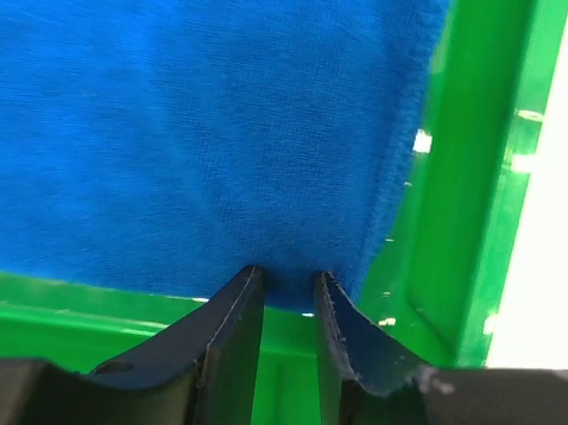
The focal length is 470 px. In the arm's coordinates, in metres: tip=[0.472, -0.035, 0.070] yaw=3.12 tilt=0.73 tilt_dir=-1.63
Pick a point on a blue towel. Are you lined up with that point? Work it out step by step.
Blue towel: at (161, 114)
Where the gripper would land, going straight down: (287, 277)
Error right in the image ≈ -0.038 m
Error up in the image ≈ 0.052 m
Image right, in the arm's axes = (cos(yaw), sin(yaw)) = (cos(3.12), sin(3.12)) = (-1.000, 0.022)
Image up, in the arm's axes = (-sin(yaw), cos(yaw)) = (-0.022, -1.000)
Move = error right × image right + error up × image up = -0.038 × (-1.000, 0.022) + 0.052 × (-0.022, -1.000) = (0.037, -0.053) m
New position = tip + move = (0.472, -0.035) + (0.037, -0.053) = (0.509, -0.088) m
Length of the move = √(0.037² + (-0.053)²) = 0.065 m
Lined up (within 0.02 m)? 0.065 ≥ 0.02, so no
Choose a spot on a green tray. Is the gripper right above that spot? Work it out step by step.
Green tray: at (433, 287)
Where the gripper would land, going straight down: (287, 277)
Error right in the image ≈ 0.052 m
Error up in the image ≈ -0.006 m
Image right, in the arm's axes = (cos(yaw), sin(yaw)) = (cos(3.12), sin(3.12)) = (-1.000, 0.022)
Image up, in the arm's axes = (-sin(yaw), cos(yaw)) = (-0.022, -1.000)
Move = error right × image right + error up × image up = 0.052 × (-1.000, 0.022) + (-0.006) × (-0.022, -1.000) = (-0.052, 0.007) m
New position = tip + move = (0.472, -0.035) + (-0.052, 0.007) = (0.420, -0.028) m
Length of the move = √((-0.052)² + 0.007²) = 0.052 m
Lined up (within 0.02 m)? 0.052 ≥ 0.02, so no
